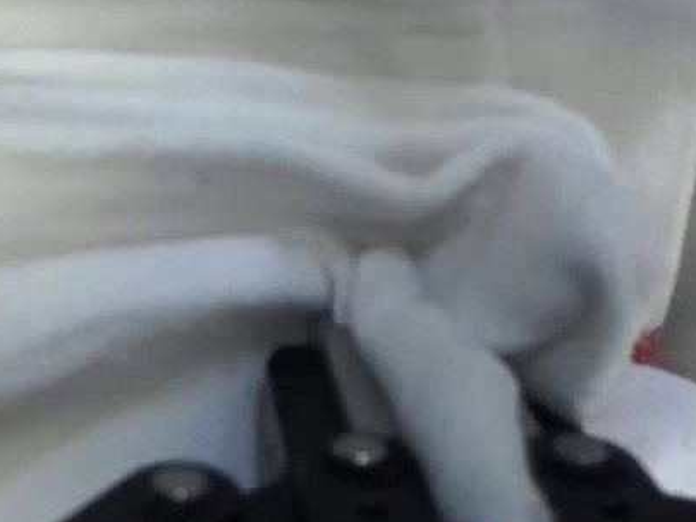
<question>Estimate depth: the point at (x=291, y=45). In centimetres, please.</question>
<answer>15.1 cm.</answer>
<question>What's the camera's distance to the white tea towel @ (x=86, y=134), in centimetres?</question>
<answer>14.6 cm.</answer>
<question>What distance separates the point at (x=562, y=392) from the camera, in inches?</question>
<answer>6.2 in.</answer>
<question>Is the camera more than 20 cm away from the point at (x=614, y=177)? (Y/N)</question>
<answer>N.</answer>
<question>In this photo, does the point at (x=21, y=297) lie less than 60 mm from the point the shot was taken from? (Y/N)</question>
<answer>N.</answer>
